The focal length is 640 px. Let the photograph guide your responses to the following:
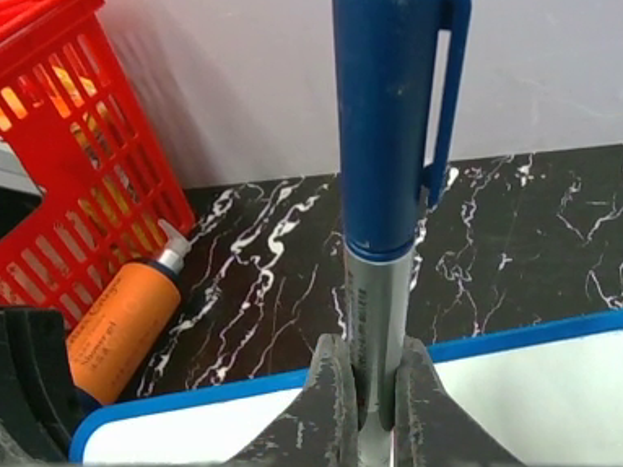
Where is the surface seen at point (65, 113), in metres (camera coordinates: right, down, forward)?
(-0.194, -0.095, 0.539)

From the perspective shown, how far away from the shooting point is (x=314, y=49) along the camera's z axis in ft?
1.80

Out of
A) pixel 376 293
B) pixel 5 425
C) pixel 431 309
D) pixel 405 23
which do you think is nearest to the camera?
pixel 405 23

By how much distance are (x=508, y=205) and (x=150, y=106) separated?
0.38 m

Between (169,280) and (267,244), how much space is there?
0.309 ft

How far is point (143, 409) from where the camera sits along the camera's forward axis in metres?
0.22

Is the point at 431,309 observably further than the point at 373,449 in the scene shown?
Yes

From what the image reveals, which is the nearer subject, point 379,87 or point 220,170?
point 379,87

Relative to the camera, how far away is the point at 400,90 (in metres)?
0.07

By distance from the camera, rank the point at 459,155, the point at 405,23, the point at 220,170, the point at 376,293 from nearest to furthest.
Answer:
the point at 405,23 → the point at 376,293 → the point at 459,155 → the point at 220,170

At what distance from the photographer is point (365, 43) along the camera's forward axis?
0.213 feet

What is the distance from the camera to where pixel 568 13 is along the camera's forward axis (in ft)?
1.44

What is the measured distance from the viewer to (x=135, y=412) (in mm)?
223

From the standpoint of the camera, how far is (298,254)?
1.828 ft

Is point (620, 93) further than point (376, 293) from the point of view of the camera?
Yes

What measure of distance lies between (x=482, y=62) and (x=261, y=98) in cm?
21.4

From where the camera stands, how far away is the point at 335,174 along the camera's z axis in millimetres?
635

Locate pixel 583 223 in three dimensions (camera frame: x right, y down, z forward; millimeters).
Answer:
(194, -7, 438)

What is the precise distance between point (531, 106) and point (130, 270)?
0.35 m

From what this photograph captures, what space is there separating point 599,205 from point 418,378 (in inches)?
15.17

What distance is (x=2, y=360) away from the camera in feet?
0.77

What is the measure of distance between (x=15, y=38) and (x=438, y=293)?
35.1 cm

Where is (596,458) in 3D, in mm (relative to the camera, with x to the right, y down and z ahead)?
(81, 64, 171)
